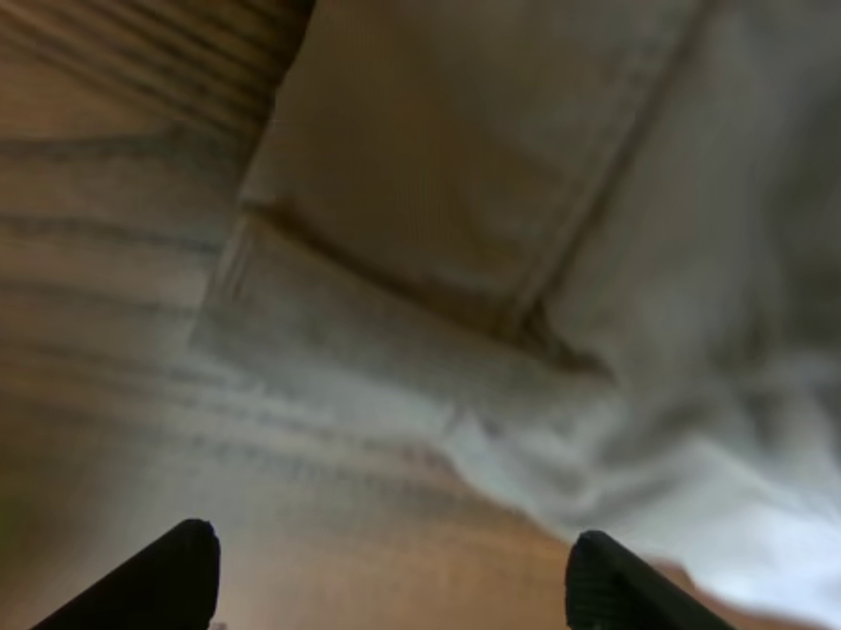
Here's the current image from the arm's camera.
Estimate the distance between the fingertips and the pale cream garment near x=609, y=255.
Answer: approximately 5.9 cm
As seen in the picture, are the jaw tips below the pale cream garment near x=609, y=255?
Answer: yes
